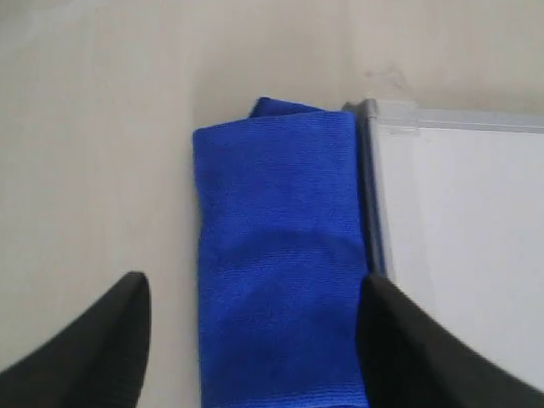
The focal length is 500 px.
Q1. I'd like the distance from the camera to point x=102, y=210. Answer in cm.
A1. Its depth is about 26.2 cm.

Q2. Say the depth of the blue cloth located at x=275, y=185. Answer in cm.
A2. The blue cloth located at x=275, y=185 sits about 24.6 cm away.

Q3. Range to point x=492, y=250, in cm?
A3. Maybe 30.2 cm.

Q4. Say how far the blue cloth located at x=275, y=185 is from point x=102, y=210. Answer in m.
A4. Close to 0.093 m.

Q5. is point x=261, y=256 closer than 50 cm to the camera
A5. Yes

